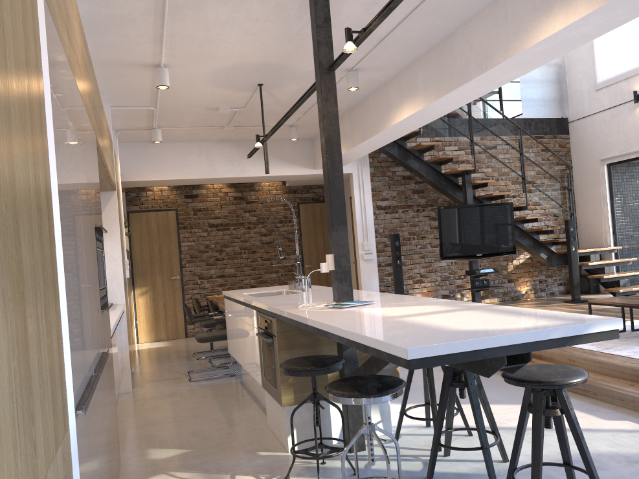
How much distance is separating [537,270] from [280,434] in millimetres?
6844

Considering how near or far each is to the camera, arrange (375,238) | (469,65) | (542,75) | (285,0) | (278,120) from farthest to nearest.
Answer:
(542,75), (375,238), (278,120), (469,65), (285,0)

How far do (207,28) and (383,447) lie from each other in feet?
10.2

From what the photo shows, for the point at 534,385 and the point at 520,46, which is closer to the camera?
the point at 534,385

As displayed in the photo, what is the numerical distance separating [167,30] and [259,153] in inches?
159

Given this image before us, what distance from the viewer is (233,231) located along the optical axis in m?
9.70

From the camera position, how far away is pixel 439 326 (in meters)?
2.13

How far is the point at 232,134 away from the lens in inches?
299

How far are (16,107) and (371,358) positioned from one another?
2.26 meters

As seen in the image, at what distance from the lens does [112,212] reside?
224 inches

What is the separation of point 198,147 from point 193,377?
324cm

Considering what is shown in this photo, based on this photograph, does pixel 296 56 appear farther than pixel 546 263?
No

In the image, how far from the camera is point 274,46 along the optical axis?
4.54 metres

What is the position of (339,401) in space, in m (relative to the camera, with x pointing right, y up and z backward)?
(0.08, -0.68, -2.38)

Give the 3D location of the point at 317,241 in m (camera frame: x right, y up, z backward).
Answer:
(-0.03, -0.04, -10.12)

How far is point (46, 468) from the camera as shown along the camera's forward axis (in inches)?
43.8

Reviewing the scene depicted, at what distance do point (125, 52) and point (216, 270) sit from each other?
5532 mm

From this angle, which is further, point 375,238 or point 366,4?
point 375,238

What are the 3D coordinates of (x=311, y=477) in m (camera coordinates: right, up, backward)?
(-0.04, -1.30, -3.11)

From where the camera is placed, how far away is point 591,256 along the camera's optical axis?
870cm

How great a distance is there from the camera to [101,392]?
239 cm

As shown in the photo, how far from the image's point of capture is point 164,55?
4.55 meters

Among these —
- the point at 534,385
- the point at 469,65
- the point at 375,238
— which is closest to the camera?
the point at 534,385
